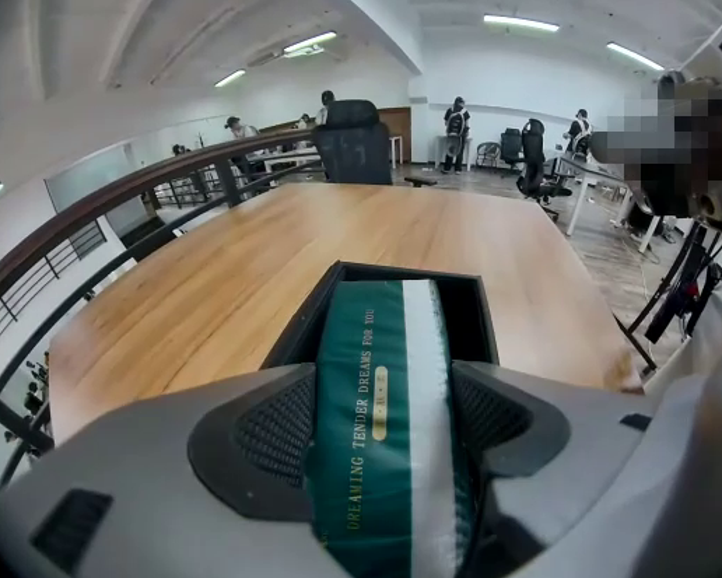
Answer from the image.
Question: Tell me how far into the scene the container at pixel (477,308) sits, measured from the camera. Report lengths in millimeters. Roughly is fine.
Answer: 137 millimetres

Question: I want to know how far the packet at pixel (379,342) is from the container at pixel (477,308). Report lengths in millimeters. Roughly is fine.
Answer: 83 millimetres

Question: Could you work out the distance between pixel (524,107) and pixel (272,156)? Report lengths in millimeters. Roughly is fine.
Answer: 4917 millimetres

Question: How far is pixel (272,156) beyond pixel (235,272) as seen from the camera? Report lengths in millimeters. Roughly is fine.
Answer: 1927 millimetres

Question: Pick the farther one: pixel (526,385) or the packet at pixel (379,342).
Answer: the packet at pixel (379,342)

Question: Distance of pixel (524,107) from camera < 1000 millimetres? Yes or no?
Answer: no

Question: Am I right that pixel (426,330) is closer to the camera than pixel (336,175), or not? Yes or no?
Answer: yes

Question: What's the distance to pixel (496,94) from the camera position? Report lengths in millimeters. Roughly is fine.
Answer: 2694 millimetres

